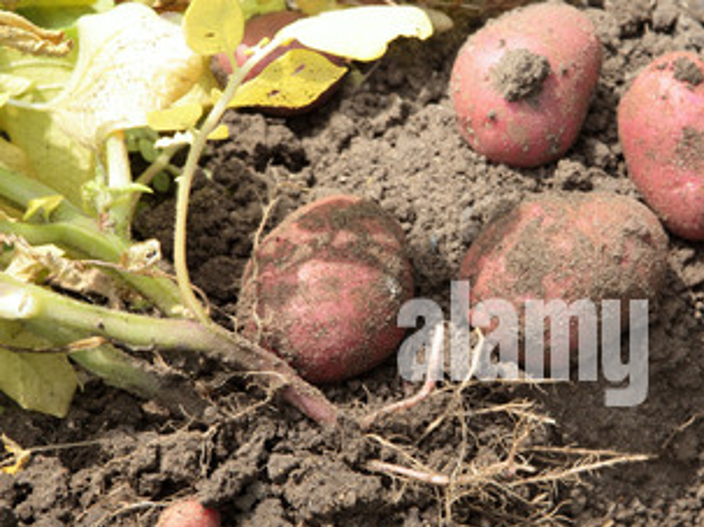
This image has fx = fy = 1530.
- So how far away from us is pixel [103, 361] in this picture (mm)?
- 571 millimeters
- What's the depth of the yellowing leaf located at [289, 82] in this frame (mm)?
- 580 millimeters
- I'd like to know the distance between the yellowing leaf located at [289, 82] and pixel [319, 242]. Report lengths in mm.
- 61 millimeters
- What is the Euclidean distance between pixel [198, 363] and the plant stem located at [191, 172] (mm)?
- 71 millimeters
- Tell me the distance from the viewpoint to the plant stem located at [191, 172]. Report lengths in mm.
- 563 millimeters
- distance pixel [238, 159] and pixel [103, 361]
Report lengths in mm.
- 110 millimeters
